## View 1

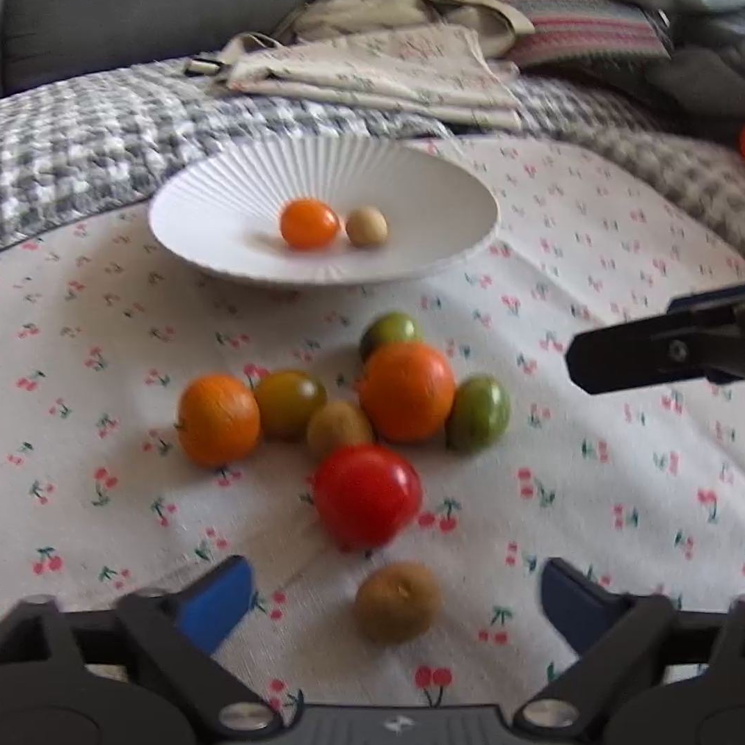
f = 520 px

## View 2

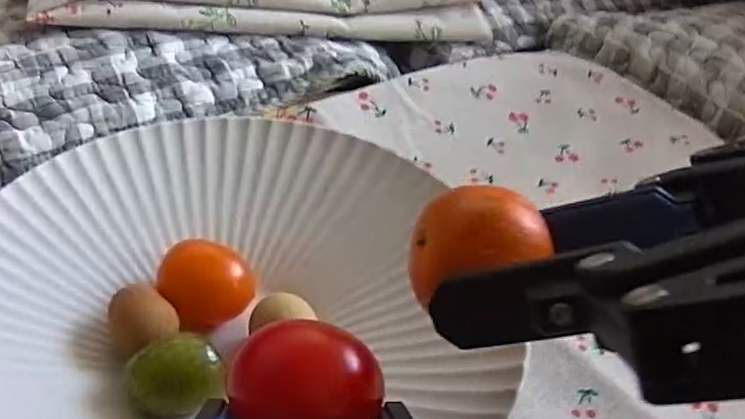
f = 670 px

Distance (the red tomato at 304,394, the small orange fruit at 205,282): 11.1 cm
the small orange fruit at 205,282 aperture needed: 3.2 cm
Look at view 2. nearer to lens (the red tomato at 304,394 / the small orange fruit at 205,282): The red tomato
